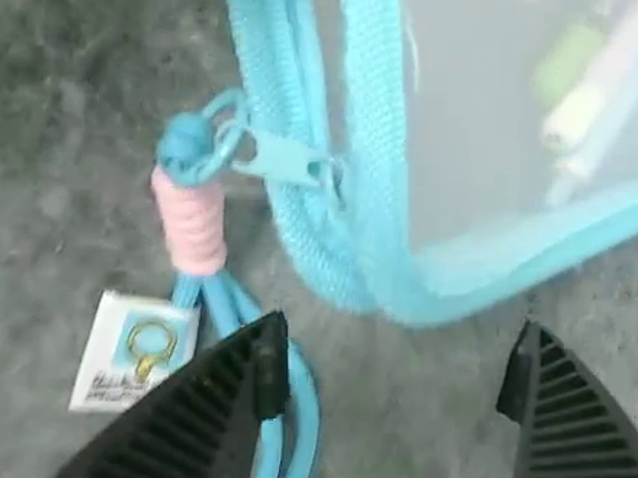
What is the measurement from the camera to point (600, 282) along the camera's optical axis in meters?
0.222

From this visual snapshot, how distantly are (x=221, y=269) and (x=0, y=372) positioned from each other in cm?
6.2

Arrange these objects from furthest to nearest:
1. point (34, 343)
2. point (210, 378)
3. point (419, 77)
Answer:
point (419, 77) → point (34, 343) → point (210, 378)

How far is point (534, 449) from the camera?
95 millimetres

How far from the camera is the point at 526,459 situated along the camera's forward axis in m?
0.093

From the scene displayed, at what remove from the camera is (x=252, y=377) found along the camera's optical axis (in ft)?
0.381

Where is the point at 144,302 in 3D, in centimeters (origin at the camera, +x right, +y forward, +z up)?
(-4.7, 18.1, -1.7)

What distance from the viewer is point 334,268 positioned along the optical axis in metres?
0.185

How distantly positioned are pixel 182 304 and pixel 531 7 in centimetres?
14.5

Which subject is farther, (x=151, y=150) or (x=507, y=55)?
(x=507, y=55)

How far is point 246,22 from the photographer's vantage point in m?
0.182

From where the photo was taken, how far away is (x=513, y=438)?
8.41 inches

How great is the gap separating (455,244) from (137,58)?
0.353 feet

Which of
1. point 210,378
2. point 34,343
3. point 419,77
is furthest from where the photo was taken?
point 419,77

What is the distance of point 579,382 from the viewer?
108mm

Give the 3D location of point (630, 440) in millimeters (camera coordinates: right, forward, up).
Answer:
(44, 94, -28)

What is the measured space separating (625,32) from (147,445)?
0.209 meters

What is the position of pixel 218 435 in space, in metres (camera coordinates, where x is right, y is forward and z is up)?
(-0.015, 0.101, -0.030)

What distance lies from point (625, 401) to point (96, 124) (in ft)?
0.626

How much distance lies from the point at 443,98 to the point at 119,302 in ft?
0.370

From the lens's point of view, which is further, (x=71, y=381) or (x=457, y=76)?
(x=457, y=76)

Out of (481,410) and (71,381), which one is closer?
(71,381)

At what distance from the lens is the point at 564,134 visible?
0.217 m
